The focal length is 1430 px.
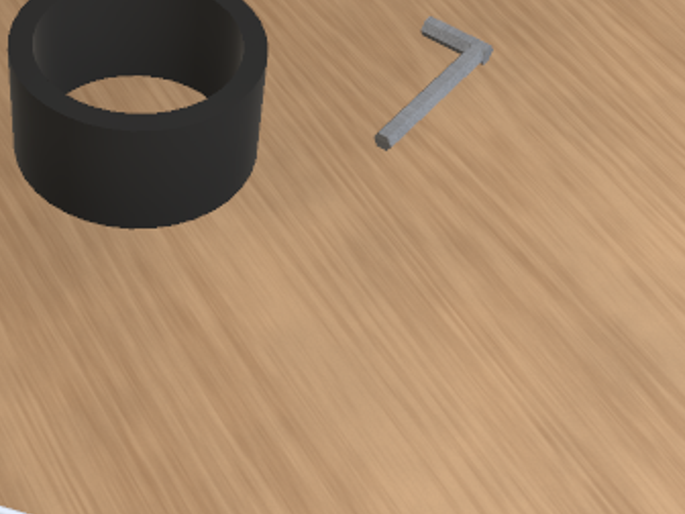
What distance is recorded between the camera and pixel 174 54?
22.03 inches

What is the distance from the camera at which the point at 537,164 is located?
0.562m

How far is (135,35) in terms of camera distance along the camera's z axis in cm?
55.4

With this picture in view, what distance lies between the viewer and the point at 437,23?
0.601 metres

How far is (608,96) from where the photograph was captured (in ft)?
1.947

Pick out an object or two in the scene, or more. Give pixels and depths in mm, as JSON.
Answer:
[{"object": "hex key", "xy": [441, 84], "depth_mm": 575}]

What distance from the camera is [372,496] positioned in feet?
1.474

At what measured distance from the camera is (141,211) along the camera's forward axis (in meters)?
0.507
